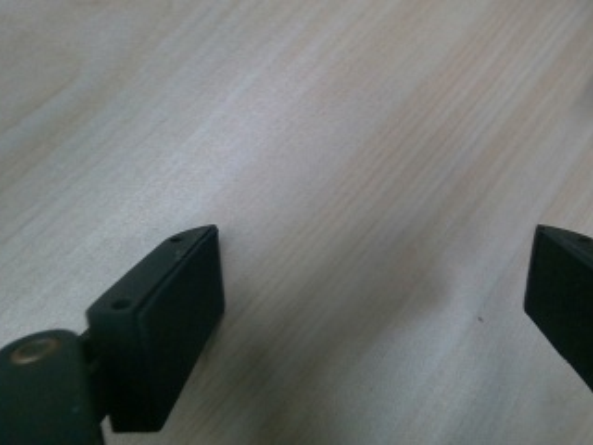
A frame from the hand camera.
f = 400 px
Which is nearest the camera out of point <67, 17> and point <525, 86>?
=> point <67, 17>
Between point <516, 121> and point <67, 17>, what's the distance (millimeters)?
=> 135
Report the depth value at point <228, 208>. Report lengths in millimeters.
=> 108
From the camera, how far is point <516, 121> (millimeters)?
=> 128
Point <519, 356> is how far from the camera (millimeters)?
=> 115
